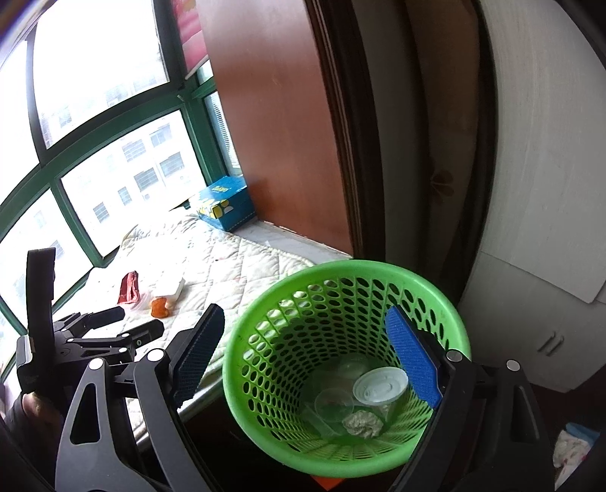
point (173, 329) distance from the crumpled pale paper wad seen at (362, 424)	364 mm
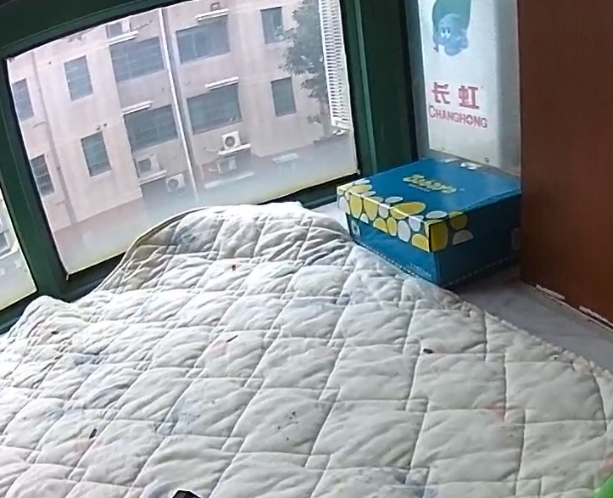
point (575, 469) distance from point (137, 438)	365 mm
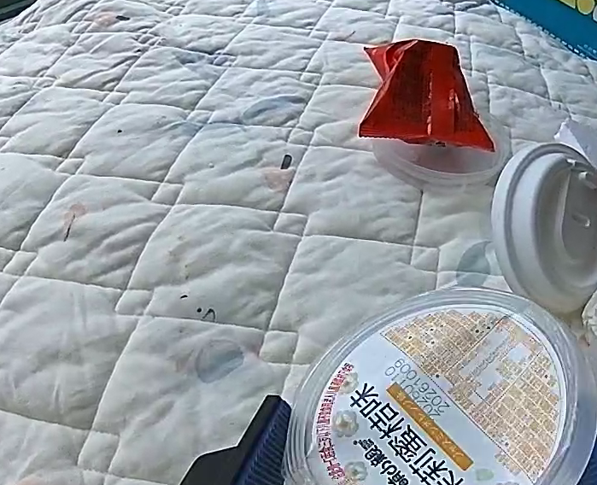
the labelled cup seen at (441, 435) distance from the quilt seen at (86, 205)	253 mm
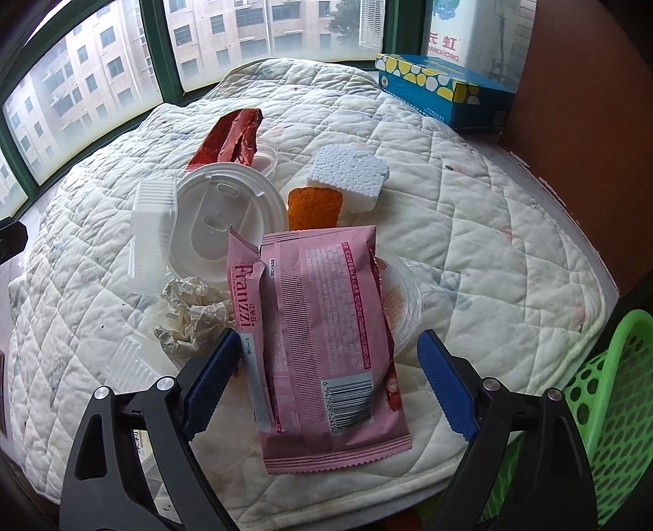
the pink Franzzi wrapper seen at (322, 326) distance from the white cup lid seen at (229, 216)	90 mm
